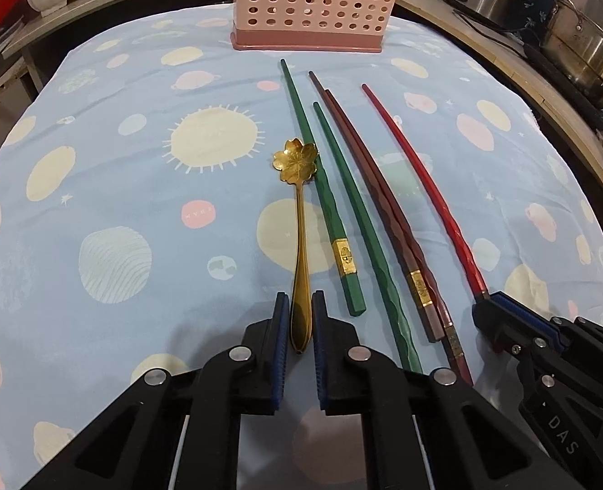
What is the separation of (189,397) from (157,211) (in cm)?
11.2

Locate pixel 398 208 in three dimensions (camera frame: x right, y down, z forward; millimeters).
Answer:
(59, -22, 162)

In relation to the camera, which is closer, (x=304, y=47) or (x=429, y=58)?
(x=304, y=47)

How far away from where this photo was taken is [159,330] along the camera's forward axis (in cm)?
11.7

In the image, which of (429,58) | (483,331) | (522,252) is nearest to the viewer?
(483,331)

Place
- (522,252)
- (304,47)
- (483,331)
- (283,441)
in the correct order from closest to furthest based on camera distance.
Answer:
(283,441), (483,331), (522,252), (304,47)

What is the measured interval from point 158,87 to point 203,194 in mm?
139

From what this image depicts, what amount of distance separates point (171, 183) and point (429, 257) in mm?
161

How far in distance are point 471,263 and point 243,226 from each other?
13.8cm

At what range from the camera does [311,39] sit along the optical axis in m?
0.248

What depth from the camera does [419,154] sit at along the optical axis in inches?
7.59

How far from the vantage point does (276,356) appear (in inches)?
3.27

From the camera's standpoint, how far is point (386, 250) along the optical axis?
0.152m

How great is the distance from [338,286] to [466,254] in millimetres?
88

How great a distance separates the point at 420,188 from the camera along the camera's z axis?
177 millimetres

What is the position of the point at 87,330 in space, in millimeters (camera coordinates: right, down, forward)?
(-110, 47, 108)

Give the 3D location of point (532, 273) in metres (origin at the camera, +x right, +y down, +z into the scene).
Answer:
(0.173, 0.025, 0.156)

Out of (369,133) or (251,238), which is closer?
(251,238)

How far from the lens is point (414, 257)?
148mm

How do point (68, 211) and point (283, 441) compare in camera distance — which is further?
point (68, 211)

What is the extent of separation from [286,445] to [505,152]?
0.308 metres

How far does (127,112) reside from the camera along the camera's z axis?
0.589ft

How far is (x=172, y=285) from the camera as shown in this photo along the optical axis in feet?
0.419
